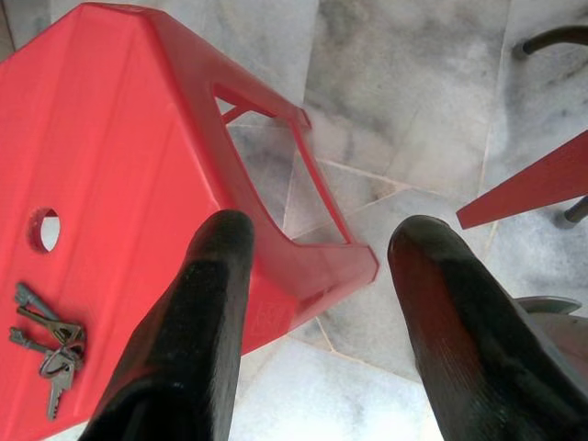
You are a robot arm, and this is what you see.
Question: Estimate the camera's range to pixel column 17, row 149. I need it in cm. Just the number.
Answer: 25.5

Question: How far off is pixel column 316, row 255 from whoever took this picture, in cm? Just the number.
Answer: 33.3

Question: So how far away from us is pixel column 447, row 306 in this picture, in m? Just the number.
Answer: 0.068

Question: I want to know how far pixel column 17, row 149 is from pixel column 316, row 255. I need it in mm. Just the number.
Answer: 238

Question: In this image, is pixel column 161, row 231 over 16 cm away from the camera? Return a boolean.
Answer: true

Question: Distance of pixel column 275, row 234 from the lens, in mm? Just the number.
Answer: 265

